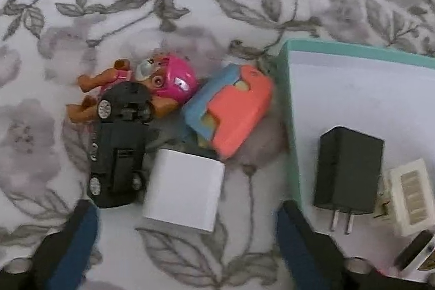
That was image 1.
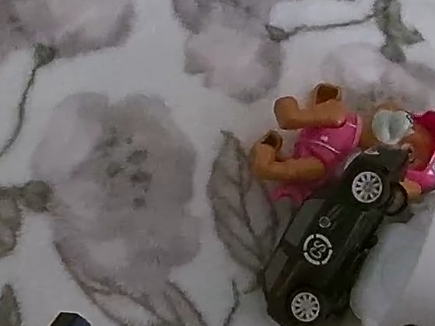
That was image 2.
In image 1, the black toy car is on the left.
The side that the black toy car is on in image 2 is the right.
